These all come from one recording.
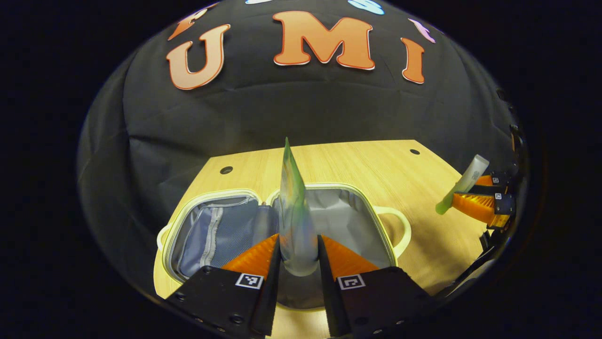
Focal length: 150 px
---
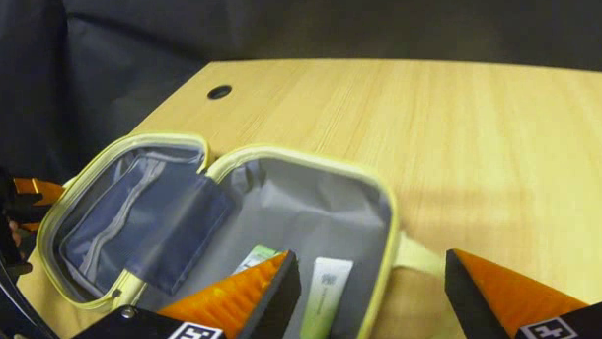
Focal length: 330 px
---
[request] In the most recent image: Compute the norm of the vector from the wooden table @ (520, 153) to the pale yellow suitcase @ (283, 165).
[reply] roughly 11.7 inches
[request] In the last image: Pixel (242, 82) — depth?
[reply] roughly 23.3 inches
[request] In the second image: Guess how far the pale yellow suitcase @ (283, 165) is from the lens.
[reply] roughly 12.8 inches
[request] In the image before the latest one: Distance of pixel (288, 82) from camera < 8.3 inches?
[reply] nope
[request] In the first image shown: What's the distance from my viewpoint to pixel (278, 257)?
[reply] roughly 3.9 inches
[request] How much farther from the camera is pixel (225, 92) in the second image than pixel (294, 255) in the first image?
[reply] 18.8 inches
